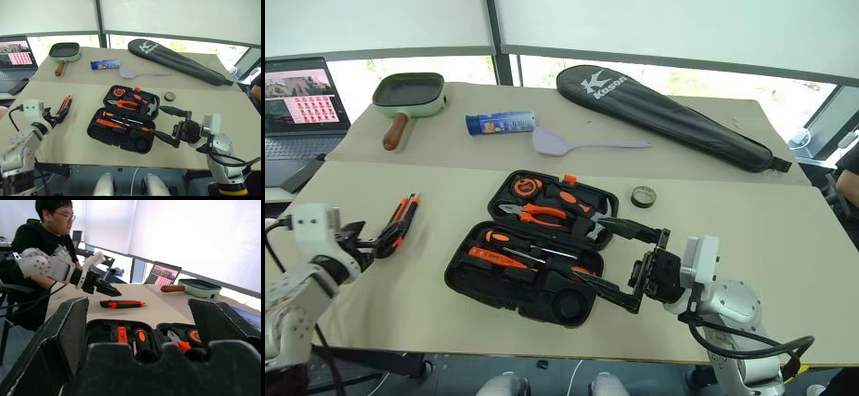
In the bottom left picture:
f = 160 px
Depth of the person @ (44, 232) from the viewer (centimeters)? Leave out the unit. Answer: 94.4
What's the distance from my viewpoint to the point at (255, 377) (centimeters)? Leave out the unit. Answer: 4.2
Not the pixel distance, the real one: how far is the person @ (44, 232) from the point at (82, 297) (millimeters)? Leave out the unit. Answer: 1039
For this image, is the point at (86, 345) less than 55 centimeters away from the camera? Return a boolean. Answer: True
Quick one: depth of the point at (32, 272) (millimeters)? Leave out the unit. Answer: 353
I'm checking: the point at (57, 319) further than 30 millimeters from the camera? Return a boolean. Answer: True
